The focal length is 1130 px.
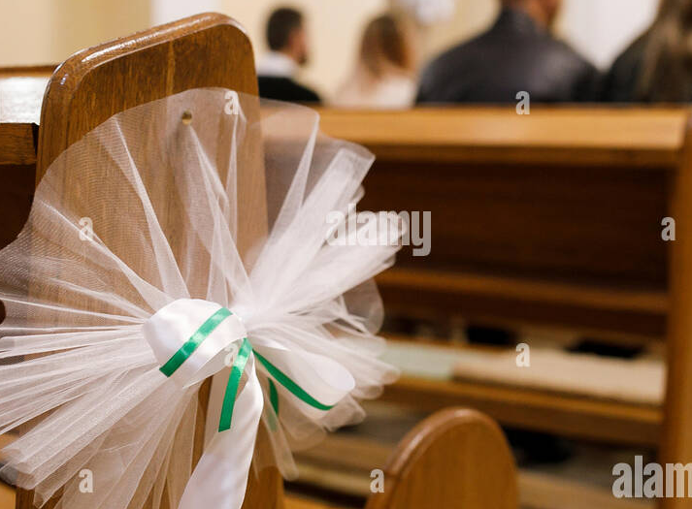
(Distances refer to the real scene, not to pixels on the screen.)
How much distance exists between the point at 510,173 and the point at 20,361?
5.60 ft

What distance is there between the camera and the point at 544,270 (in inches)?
96.3

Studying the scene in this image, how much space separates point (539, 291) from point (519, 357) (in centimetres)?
17

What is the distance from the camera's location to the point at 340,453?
2698 mm

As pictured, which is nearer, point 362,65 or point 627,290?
point 627,290

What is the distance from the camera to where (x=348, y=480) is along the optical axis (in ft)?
10.7

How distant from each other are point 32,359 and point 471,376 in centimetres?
149

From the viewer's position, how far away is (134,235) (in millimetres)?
878

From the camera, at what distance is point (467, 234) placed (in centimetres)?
253

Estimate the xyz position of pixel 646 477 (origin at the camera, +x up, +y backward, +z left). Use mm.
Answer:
(-568, -2852, -766)

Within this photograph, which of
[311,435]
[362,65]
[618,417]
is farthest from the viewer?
[362,65]

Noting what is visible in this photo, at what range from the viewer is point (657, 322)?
236cm

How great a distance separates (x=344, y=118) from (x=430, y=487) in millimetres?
1350

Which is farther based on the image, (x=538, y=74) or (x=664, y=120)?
(x=538, y=74)

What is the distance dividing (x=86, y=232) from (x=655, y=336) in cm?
175

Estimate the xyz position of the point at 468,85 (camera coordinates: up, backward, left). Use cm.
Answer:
(55, -366, -40)

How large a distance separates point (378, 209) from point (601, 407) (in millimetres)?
839

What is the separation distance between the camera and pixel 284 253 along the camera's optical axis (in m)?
0.96

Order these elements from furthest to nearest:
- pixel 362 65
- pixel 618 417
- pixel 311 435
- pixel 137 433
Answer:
pixel 362 65 → pixel 618 417 → pixel 311 435 → pixel 137 433

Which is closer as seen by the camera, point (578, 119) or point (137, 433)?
point (137, 433)

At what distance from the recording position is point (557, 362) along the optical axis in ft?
7.47

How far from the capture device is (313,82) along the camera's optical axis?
7492mm

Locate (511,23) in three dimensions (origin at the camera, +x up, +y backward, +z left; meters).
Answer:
(0.73, -3.59, -0.53)
